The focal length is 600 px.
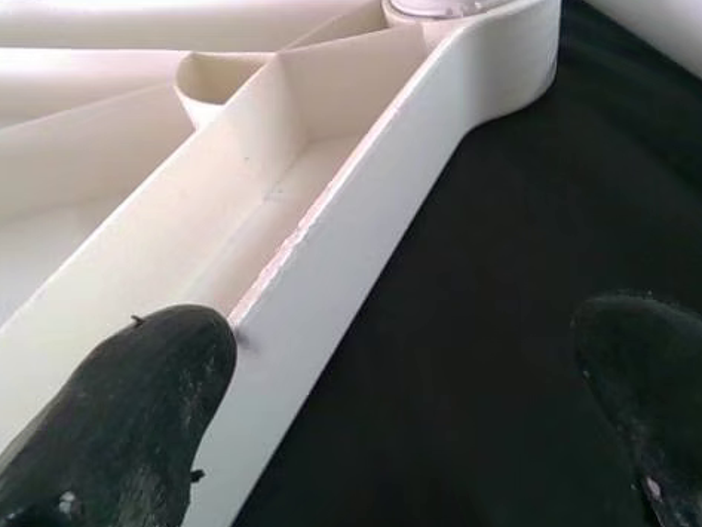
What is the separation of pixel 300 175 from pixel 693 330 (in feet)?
0.526

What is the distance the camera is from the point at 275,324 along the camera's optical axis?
0.132 m

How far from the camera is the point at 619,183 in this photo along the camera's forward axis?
0.607ft

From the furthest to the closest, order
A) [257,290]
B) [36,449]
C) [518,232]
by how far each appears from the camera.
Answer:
[518,232] → [257,290] → [36,449]

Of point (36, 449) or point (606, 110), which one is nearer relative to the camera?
point (36, 449)

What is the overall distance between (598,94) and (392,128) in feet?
0.329

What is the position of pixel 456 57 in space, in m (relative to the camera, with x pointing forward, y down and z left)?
(0.193, -0.066, -0.034)

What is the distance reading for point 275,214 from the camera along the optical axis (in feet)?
0.678

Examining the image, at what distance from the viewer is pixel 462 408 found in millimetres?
142

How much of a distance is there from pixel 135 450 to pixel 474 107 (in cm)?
18.0

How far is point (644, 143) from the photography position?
0.640 feet

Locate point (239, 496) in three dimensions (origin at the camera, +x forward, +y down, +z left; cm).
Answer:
(13.7, 5.3, 2.5)

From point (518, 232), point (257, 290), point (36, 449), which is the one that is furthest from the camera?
point (518, 232)

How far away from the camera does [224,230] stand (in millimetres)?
198

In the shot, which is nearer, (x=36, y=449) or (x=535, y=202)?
(x=36, y=449)

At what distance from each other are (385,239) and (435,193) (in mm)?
36

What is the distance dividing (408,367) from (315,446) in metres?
0.031

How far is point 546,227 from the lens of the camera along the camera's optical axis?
0.179 meters

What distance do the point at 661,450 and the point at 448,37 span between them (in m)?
0.150

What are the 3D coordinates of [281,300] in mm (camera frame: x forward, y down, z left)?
(130, 8, 15)

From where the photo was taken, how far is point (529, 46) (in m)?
0.204

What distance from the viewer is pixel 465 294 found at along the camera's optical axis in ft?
0.552
